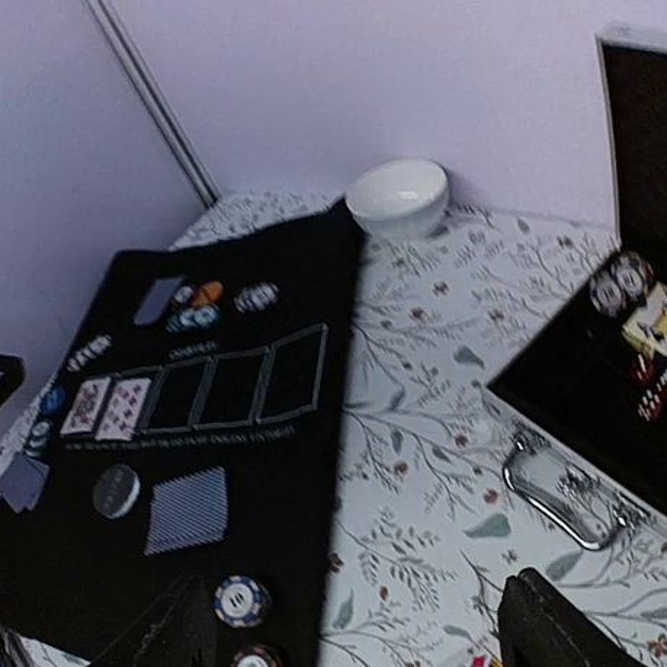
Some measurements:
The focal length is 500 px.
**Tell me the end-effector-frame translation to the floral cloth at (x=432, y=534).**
In the end effector's own frame, reaching the floral cloth at (x=432, y=534) takes a move of 6.0 centimetres right, 18.2 centimetres down and 18.9 centimetres forward.

